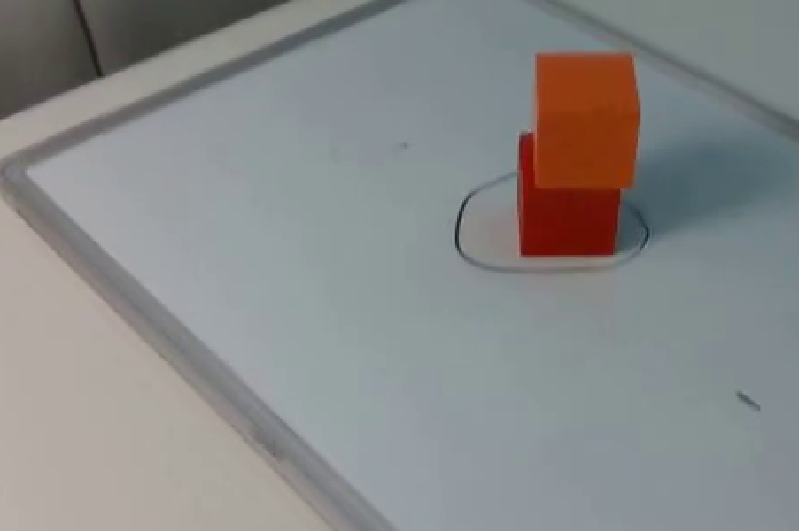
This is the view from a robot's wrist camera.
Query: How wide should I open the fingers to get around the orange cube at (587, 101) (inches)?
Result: 1.9 inches.
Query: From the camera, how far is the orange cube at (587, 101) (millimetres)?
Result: 518 millimetres.
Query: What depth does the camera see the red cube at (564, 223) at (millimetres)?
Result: 571 millimetres.
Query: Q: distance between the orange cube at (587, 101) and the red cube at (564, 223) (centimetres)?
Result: 7.4 centimetres.
